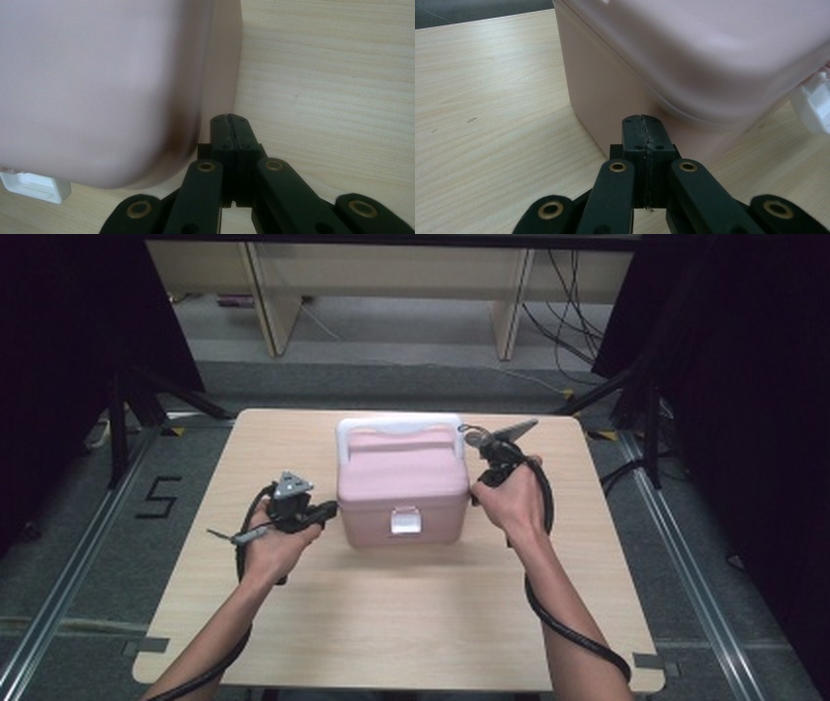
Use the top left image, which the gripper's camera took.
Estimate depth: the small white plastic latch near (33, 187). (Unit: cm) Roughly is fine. 13
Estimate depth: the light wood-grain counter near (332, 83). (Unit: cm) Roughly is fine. 19
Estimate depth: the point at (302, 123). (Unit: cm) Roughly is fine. 19
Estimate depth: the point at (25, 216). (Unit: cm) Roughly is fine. 27
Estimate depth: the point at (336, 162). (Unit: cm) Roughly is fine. 18
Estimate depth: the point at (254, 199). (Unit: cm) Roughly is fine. 8
